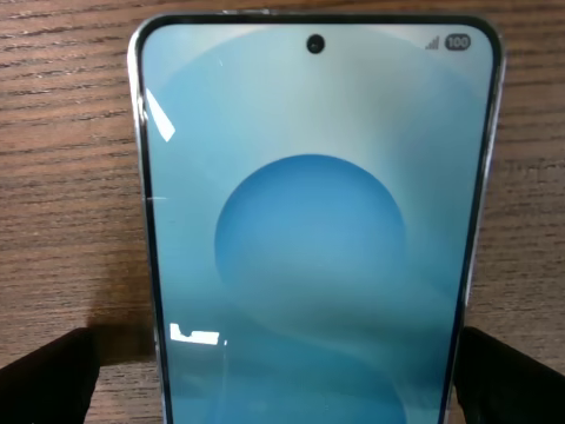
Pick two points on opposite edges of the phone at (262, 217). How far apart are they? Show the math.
True size ≈ 7.3 cm
Opposite edges: (146, 217), (478, 217)
Apparent size = 478 - 146 = 332 px
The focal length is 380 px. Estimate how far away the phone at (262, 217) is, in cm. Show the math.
Depth = focal length * true size / apparent size = 380 * 7.3 / 332 = 8.4 cm
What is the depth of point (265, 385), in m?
0.094
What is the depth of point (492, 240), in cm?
9.2
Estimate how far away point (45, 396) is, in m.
0.074
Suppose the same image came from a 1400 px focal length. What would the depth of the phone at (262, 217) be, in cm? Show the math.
Depth = focal length * true size / apparent size = 1400 * 7.3 / 332 = 30.8 cm
